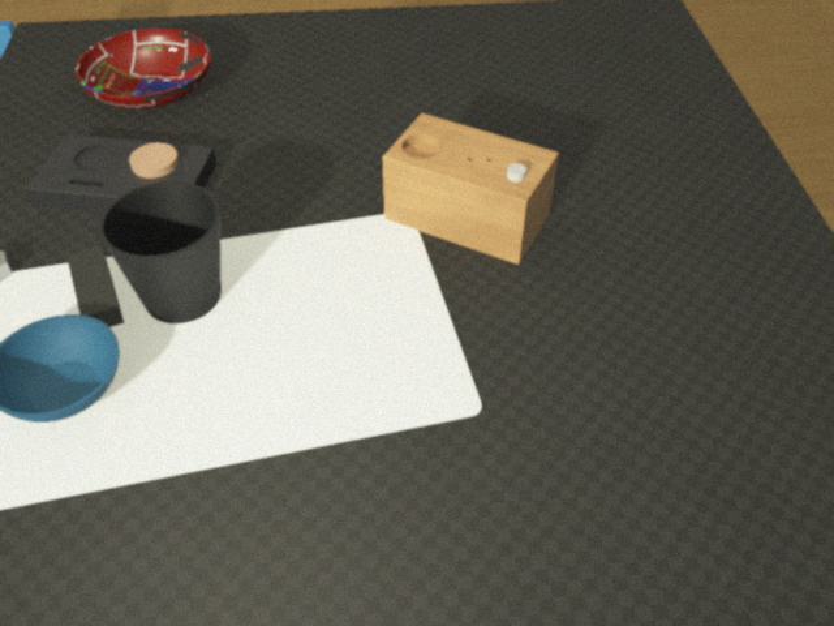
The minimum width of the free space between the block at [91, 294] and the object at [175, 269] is 0.015 metres.
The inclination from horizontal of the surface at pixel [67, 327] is 67 degrees.
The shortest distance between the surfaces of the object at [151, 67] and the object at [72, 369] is 0.277 metres.
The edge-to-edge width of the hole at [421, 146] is 0.034 metres.
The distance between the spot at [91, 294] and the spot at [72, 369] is 0.064 metres.
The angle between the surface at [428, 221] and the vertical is 0 degrees.
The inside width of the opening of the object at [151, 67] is 0.127 metres.
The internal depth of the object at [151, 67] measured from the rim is 0.032 metres.
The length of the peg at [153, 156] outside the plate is 0.008 metres.
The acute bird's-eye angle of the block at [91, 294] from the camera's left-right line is 66 degrees.
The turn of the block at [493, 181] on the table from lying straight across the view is 27 degrees.
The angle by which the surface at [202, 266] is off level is 81 degrees.
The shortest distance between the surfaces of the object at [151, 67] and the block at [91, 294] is 0.191 metres.
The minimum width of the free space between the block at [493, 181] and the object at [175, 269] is 0.141 metres.
